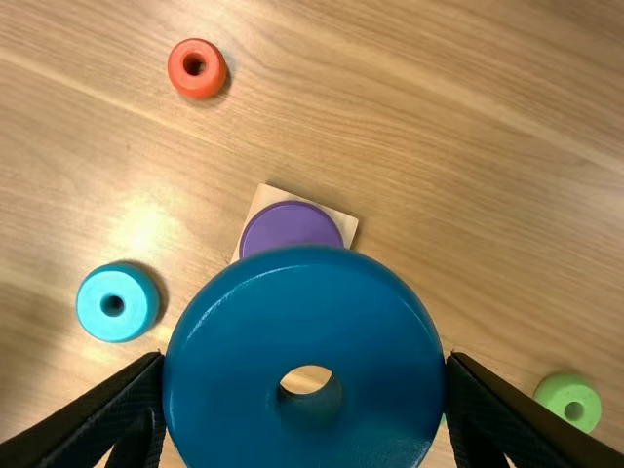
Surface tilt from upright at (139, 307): 88 deg
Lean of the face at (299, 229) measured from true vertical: 89 deg
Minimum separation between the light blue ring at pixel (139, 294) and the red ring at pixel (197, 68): 138 millimetres
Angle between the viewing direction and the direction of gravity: 6 deg
